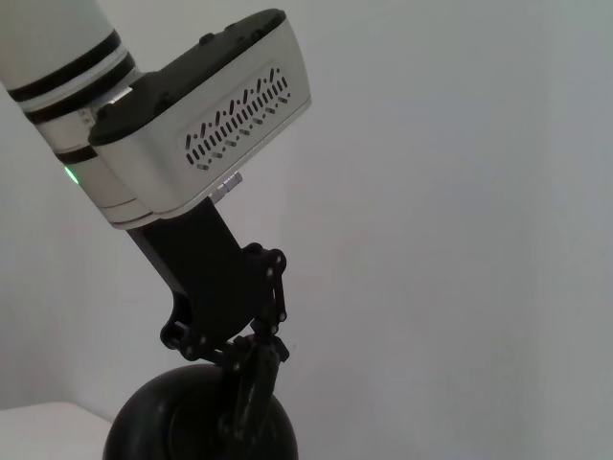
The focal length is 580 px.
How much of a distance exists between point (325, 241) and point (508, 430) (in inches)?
8.61

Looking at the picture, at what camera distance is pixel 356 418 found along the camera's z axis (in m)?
0.507

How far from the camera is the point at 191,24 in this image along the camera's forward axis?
663 millimetres

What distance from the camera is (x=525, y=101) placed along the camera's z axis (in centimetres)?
42.2

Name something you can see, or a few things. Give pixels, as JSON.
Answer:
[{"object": "teapot", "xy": [197, 422]}]

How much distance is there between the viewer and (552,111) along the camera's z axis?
1.343ft

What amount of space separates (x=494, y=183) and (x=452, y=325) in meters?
0.114

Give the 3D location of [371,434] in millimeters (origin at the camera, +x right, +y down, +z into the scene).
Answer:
(50, 173, 497)

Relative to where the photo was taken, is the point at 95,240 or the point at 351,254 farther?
the point at 95,240

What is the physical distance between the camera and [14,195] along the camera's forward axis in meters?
0.941

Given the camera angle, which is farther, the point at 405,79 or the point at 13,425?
the point at 13,425

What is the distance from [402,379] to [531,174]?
192 millimetres

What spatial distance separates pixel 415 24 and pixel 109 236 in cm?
48.9

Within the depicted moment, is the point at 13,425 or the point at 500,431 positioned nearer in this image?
the point at 500,431

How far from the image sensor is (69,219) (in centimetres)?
83.7

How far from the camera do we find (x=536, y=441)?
40.7 centimetres

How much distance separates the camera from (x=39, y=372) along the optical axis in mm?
887

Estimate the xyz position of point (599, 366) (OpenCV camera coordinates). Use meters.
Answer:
(0.187, 0.088, 0.383)
